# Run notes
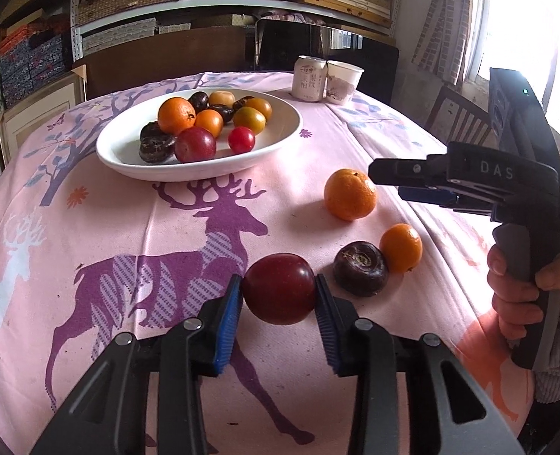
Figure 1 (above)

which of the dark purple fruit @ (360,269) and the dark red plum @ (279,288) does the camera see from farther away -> The dark purple fruit
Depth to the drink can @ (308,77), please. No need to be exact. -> 37 centimetres
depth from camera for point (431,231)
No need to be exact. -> 20 centimetres
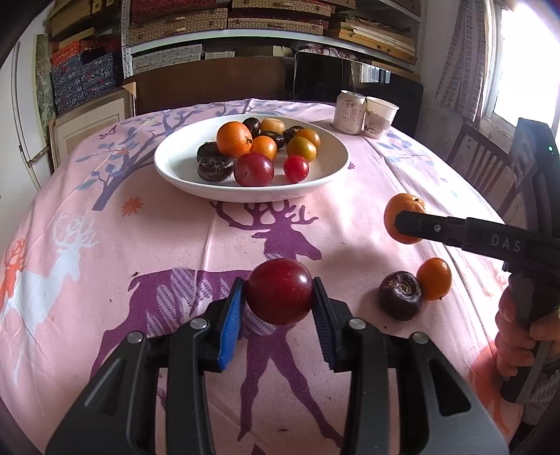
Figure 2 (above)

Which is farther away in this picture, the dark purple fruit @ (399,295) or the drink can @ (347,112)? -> The drink can
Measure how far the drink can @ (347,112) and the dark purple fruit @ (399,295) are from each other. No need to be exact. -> 38 centimetres
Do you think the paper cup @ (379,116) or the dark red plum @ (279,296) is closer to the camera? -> The dark red plum
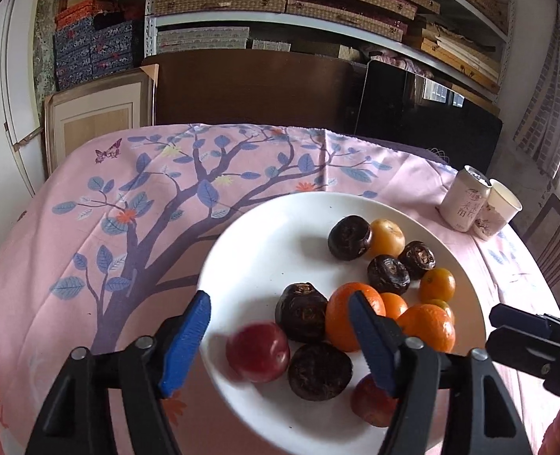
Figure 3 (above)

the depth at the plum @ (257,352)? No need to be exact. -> 12 centimetres
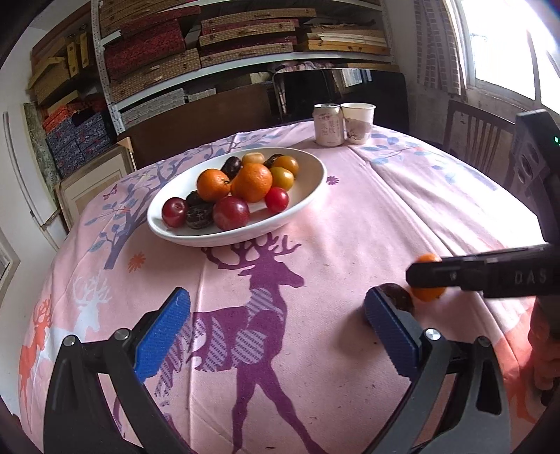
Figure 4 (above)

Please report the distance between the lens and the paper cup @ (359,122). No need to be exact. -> 38 centimetres
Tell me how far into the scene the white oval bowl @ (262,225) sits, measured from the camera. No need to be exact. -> 19 centimetres
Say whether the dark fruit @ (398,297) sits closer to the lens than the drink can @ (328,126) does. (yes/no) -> Yes
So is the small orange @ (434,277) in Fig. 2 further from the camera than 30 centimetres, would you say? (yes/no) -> No
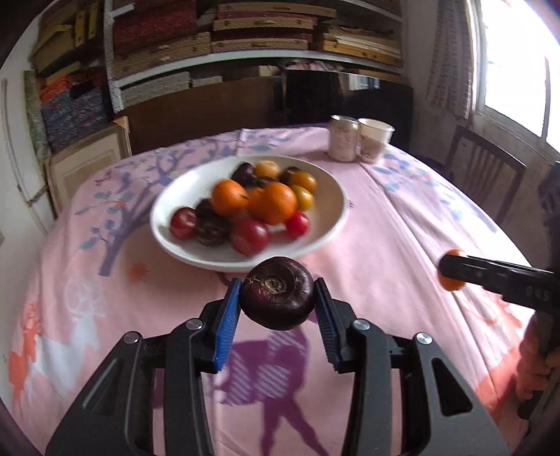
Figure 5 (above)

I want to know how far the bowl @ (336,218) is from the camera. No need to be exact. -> 24 centimetres
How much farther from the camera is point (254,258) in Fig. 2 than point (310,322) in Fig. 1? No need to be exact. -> 4 centimetres
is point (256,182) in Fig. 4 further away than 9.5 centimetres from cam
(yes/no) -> Yes
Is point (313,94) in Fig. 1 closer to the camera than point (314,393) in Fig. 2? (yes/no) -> No
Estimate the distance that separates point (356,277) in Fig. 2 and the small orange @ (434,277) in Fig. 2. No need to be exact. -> 7 centimetres
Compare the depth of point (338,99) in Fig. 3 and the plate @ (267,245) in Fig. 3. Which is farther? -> Point (338,99) in Fig. 3
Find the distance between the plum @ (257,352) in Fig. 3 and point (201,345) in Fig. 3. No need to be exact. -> 3 centimetres
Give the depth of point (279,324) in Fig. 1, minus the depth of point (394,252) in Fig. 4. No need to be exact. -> -7 centimetres
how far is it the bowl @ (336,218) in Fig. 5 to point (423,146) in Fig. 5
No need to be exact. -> 152 centimetres
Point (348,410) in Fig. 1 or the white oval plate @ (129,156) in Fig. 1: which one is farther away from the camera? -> The white oval plate @ (129,156) in Fig. 1
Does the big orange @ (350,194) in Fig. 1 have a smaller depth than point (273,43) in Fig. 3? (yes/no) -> Yes
